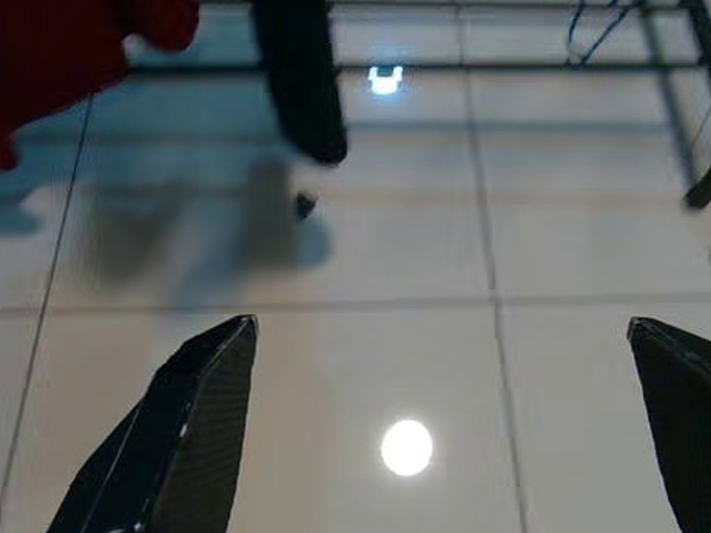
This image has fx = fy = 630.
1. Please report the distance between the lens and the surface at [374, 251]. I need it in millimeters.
862 mm
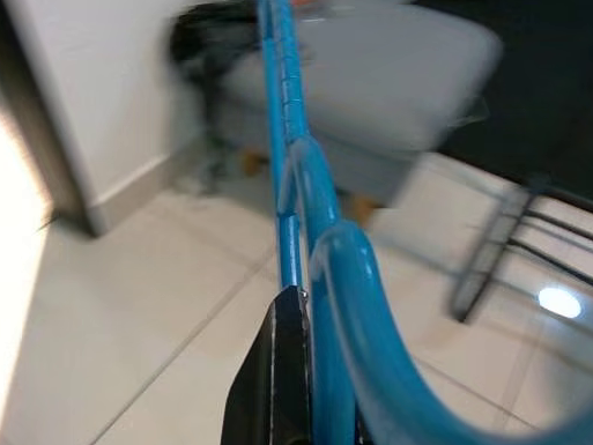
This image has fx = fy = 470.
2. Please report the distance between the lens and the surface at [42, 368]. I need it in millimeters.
903 mm
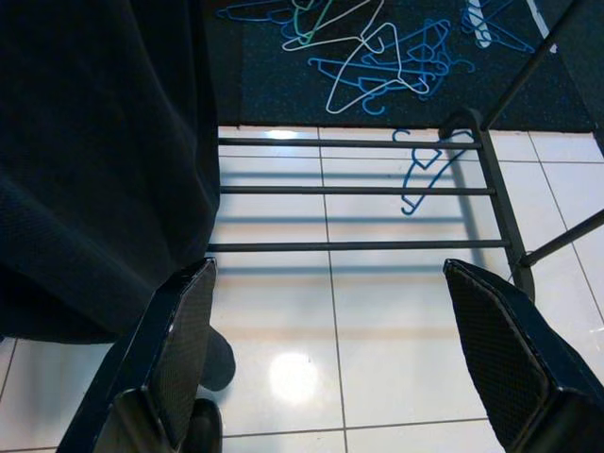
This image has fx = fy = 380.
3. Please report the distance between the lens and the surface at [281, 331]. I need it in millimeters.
724 mm
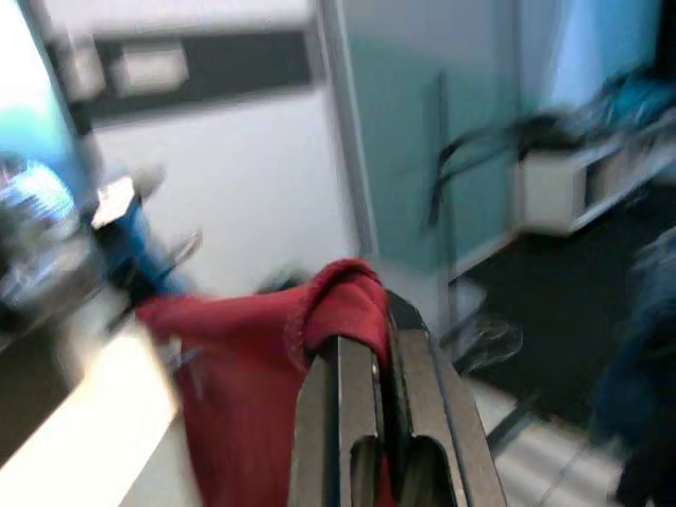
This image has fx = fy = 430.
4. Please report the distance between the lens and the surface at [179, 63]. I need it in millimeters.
1070 mm
